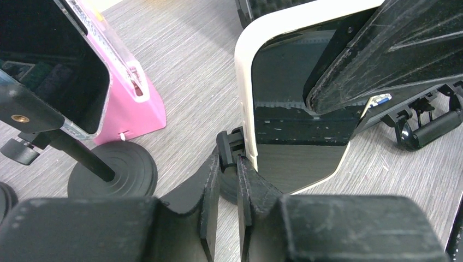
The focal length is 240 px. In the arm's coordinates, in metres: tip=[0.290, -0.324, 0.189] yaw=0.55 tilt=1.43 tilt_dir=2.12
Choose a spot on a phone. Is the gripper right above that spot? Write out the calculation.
Phone: at (291, 43)
Spot straight below the gripper: (226, 160)
Error right in the image ≈ 0.026 m
Error up in the image ≈ 0.012 m
Image right, in the arm's axes = (cos(yaw), sin(yaw)) = (cos(0.55), sin(0.55)) = (0.853, 0.523)
Image up, in the arm's axes = (-sin(yaw), cos(yaw)) = (-0.523, 0.853)
Move = error right × image right + error up × image up = 0.026 × (0.853, 0.523) + 0.012 × (-0.523, 0.853) = (0.016, 0.024) m
Target = tip + move = (0.290, -0.324) + (0.016, 0.024) = (0.306, -0.300) m
Distance to move = √(0.016² + 0.024²) = 0.029 m
Lined up (within 0.02 m)? 0.029 ≥ 0.02, so no
